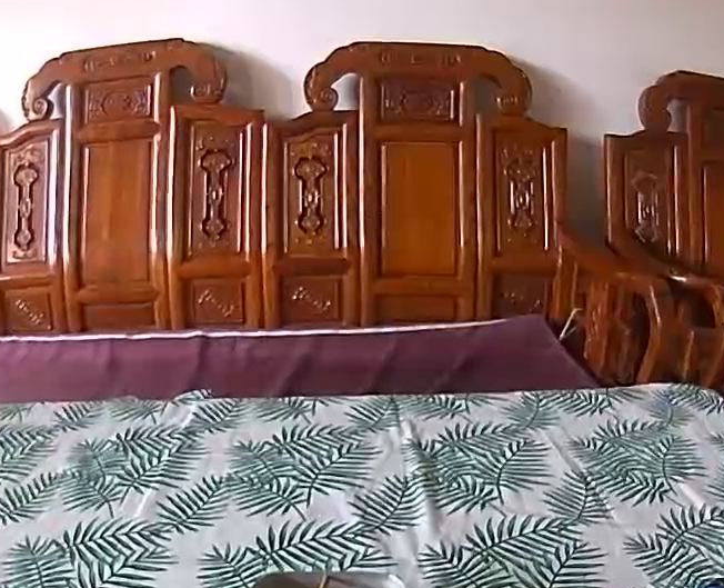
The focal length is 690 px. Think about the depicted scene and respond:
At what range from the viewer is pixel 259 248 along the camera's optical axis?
1.544 m

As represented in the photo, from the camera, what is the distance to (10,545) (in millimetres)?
598

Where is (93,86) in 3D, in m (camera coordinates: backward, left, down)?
(-1.502, 0.641, -0.512)

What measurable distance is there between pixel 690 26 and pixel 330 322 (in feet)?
3.884

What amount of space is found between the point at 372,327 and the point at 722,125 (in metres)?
1.030

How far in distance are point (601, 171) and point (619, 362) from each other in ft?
2.041

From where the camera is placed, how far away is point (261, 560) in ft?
1.948

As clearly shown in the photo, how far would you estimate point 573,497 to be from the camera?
2.261ft

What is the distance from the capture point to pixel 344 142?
1542 millimetres

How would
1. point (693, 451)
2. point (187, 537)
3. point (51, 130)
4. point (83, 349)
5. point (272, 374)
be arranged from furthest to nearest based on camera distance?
point (51, 130) → point (83, 349) → point (272, 374) → point (693, 451) → point (187, 537)

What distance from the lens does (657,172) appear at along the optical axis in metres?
1.558

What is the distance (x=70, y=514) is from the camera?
25.89 inches

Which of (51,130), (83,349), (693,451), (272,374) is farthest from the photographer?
(51,130)

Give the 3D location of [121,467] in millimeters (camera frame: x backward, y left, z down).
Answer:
(-748, 285, 194)

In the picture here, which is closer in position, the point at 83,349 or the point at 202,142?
the point at 83,349

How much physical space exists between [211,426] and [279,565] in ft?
0.976

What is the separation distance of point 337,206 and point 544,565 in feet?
3.569

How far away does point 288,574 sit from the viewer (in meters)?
0.500

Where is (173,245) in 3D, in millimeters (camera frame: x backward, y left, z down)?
(-1539, 433, -120)

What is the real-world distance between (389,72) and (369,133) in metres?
0.151

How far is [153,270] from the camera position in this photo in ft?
5.057

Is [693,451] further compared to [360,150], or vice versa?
[360,150]

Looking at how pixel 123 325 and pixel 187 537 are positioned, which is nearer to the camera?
pixel 187 537
